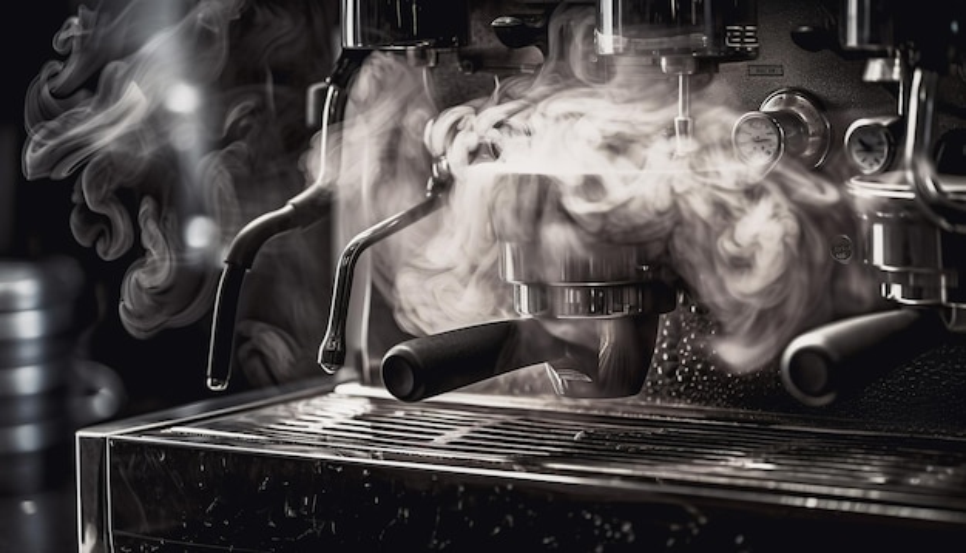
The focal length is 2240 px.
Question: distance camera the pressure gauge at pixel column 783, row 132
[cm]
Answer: It's about 112.7 cm away.

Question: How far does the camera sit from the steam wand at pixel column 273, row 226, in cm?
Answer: Estimated at 117.4 cm.

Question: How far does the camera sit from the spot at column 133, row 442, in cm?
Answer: I'd estimate 114.5 cm.

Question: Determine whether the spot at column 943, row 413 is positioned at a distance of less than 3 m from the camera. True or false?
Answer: True.

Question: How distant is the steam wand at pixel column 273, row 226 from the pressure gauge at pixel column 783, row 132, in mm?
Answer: I'd say 268 mm.

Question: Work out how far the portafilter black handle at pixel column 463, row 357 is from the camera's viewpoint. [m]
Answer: 1.083 m.

